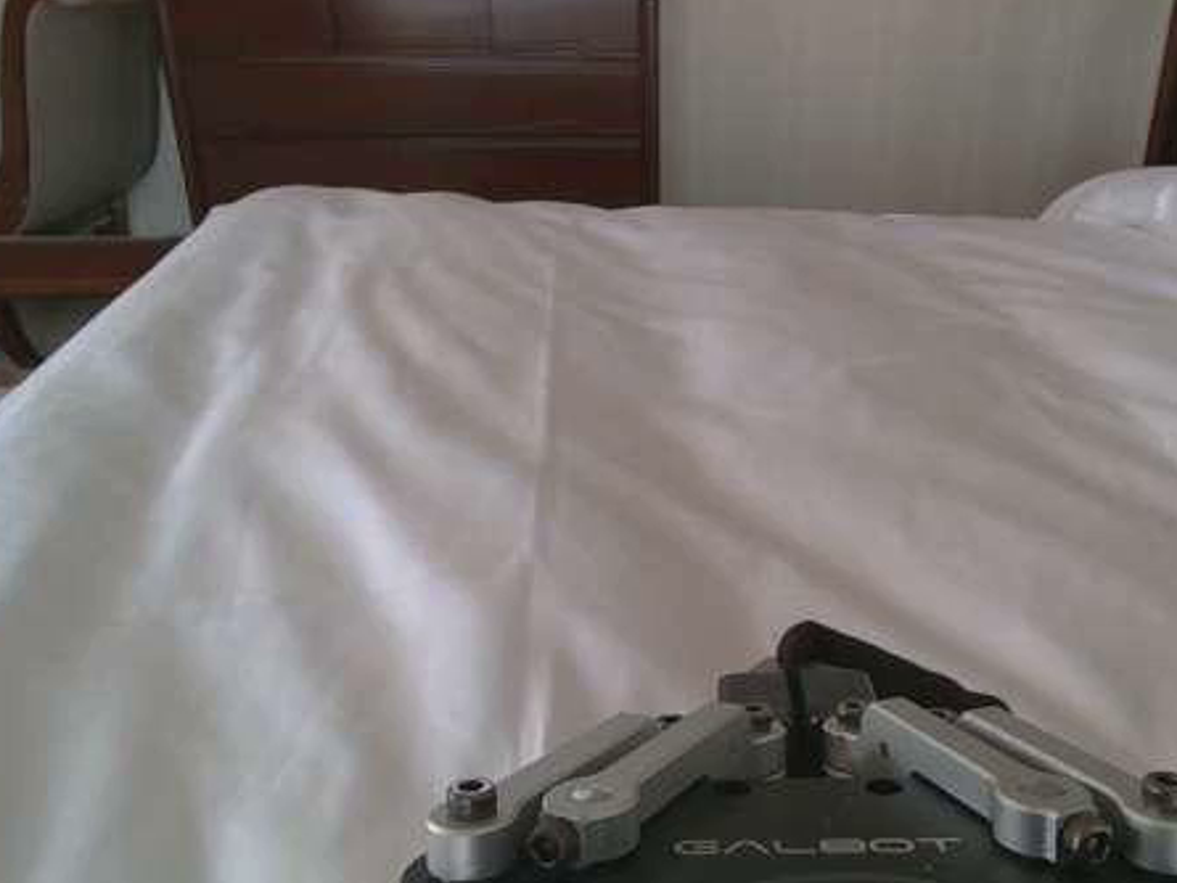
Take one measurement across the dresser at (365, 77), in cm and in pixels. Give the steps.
Physical size: about 114.1 cm
Endpoints: (168, 83), (655, 69)
Size in the image = sqrt((655 - 168)^2 + (83 - 69)^2) = 487 px
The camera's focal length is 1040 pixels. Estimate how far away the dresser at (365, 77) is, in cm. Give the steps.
Depth = focal length * physical size / size in the image = 1040 * 114.1 / 487 = 243.7 cm
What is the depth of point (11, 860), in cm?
32.2
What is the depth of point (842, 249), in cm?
102.9
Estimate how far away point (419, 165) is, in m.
2.560
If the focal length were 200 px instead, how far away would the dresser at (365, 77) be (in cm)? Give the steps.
Depth = focal length * physical size / size in the image = 200 * 114.1 / 487 = 46.9 cm
